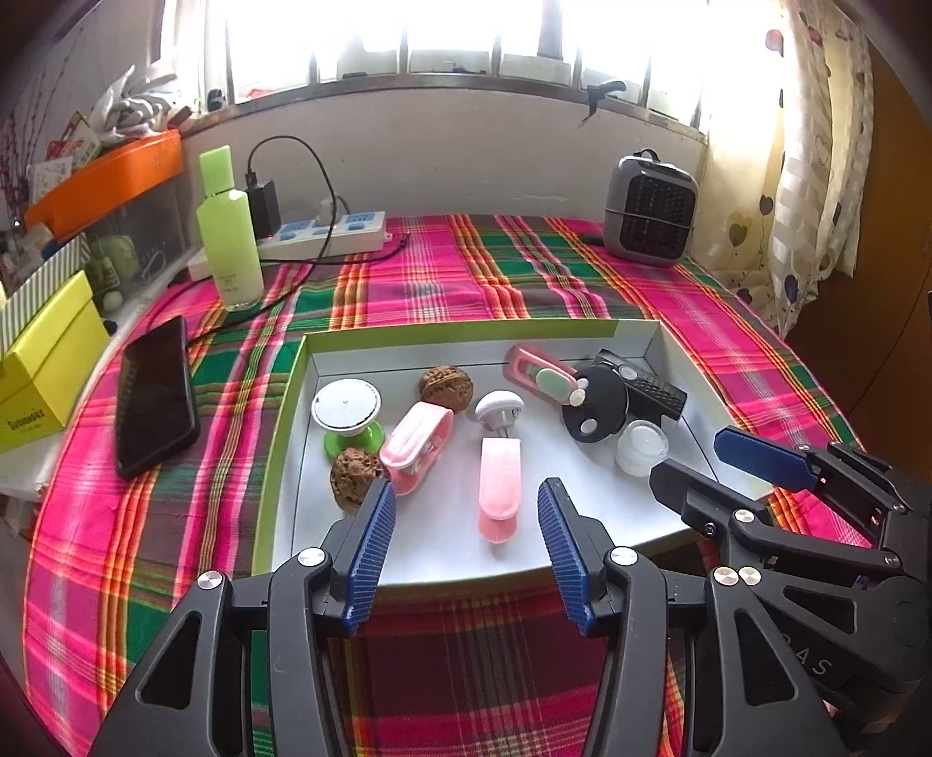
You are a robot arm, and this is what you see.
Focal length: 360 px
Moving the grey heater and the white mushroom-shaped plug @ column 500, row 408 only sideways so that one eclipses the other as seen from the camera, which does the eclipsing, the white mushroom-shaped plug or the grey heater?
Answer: The white mushroom-shaped plug
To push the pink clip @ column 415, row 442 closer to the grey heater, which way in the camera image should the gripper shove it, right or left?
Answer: Right
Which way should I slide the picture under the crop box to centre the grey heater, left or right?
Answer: Left
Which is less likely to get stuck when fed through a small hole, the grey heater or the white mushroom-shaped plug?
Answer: The white mushroom-shaped plug
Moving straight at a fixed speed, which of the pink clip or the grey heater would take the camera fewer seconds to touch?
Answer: The pink clip
